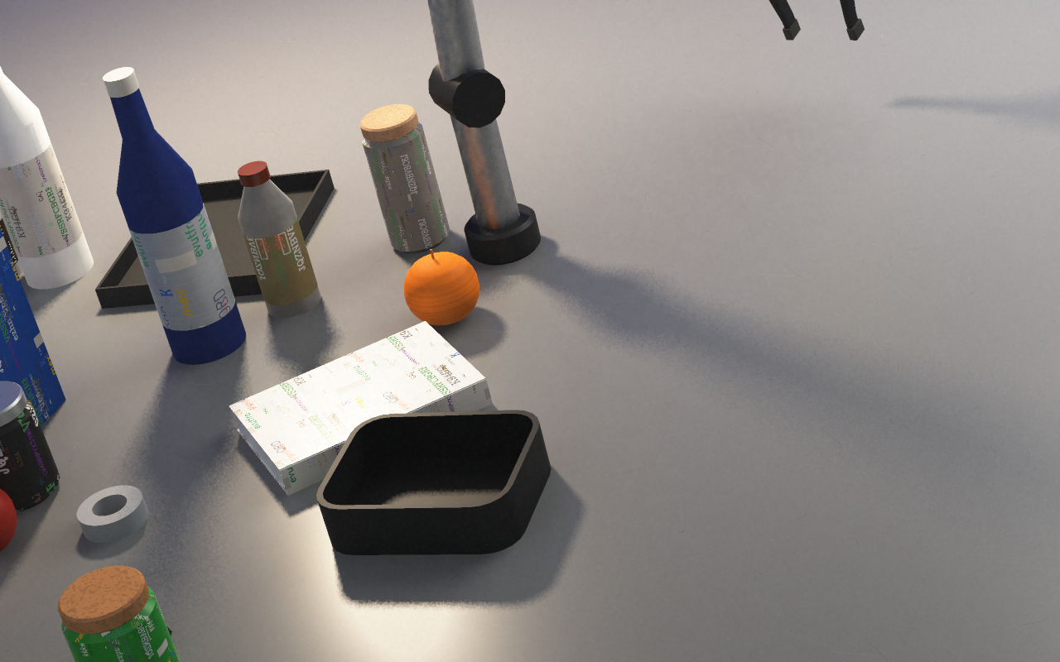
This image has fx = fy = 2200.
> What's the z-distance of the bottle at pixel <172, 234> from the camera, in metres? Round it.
2.1 m.
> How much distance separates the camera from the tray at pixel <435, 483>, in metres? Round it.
1.9 m.
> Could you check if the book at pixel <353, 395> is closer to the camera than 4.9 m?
Yes.
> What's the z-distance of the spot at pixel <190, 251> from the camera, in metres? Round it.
2.1 m.
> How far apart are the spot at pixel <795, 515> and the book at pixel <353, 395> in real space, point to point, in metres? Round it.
0.5 m.
